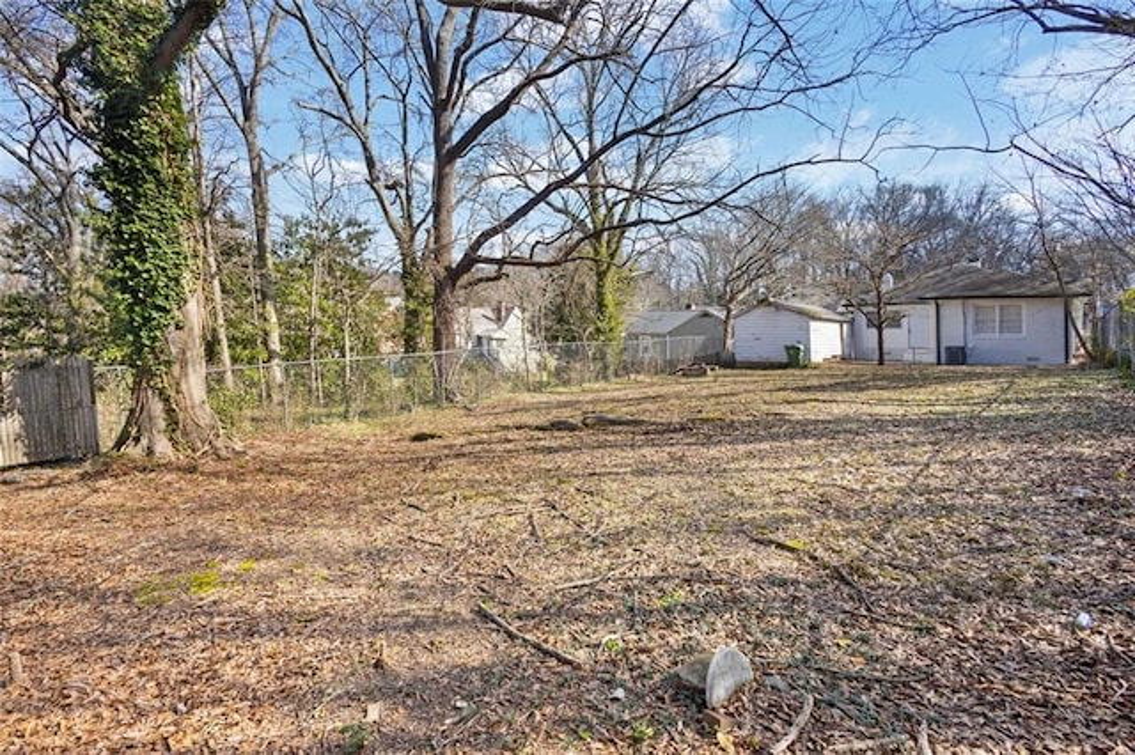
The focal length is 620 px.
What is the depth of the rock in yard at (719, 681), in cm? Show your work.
Edge pixels: (693, 688), (737, 648)
Real size ≈ 25.0 cm
Size in the image = √((737 − 693)² + (688 − 648)²) = 59 px
Depth = focal length × real size / size in the image = 620 × 25.0 / 59 = 262.7 cm
